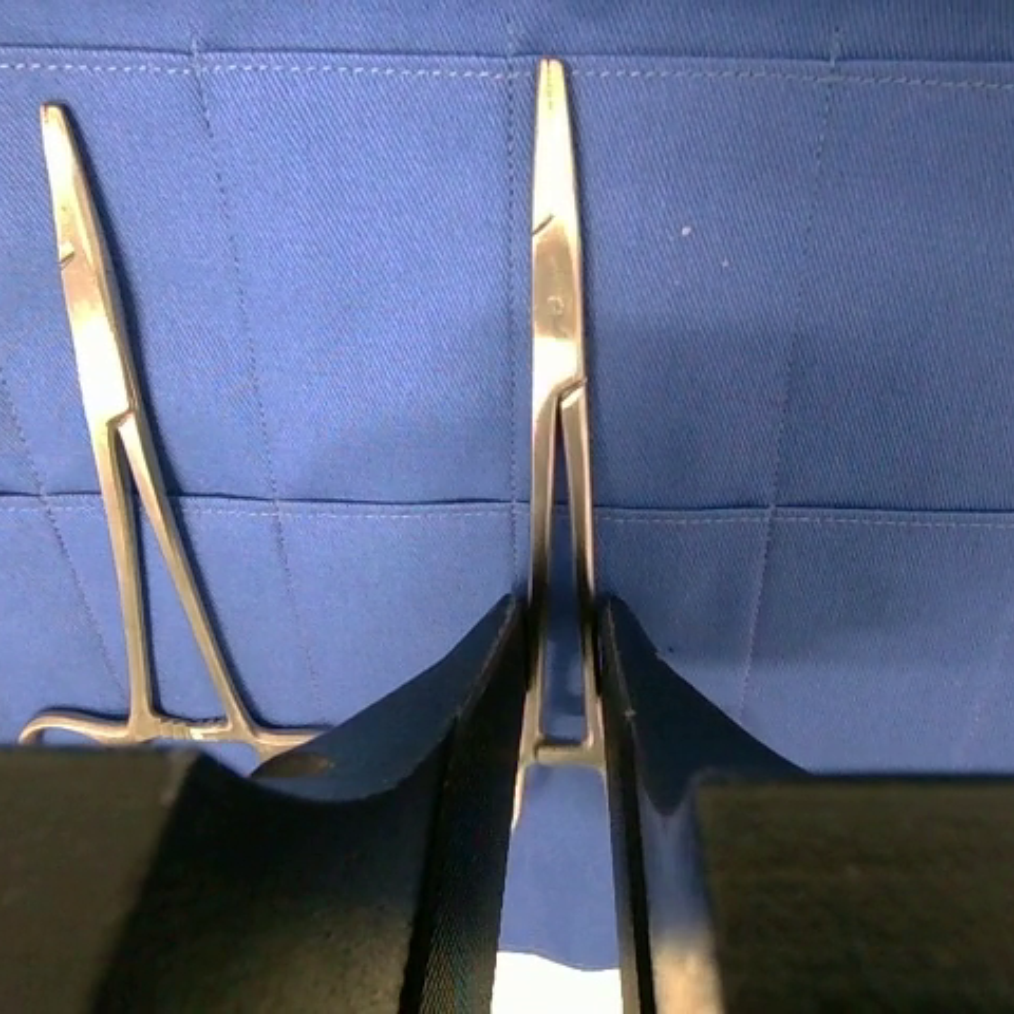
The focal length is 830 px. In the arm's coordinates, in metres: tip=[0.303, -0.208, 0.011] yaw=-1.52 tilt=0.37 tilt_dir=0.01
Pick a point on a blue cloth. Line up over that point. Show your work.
Blue cloth: pixel (932, 263)
Going straight down, the gripper lands at: (561, 610)
Error right in the picture ≈ 0.053 m
Error up in the picture ≈ 0.062 m
Picture right, in the arm's axes = (cos(yaw), sin(yaw)) = (cos(-1.52), sin(-1.52)) = (0.051, -0.999)
Picture up, in the arm's axes = (-sin(yaw), cos(yaw)) = (0.999, 0.051)
Move = error right × picture right + error up × picture up = 0.053 × (0.051, -0.999) + 0.062 × (0.999, 0.051) = (0.065, -0.050) m
Target = tip + move = (0.303, -0.208) + (0.065, -0.050) = (0.368, -0.258) m
Distance to move = √(0.065² + (-0.050)²) = 0.082 m
Lined up before moving (within 0.02 m)? 0.082 ≥ 0.02, so no
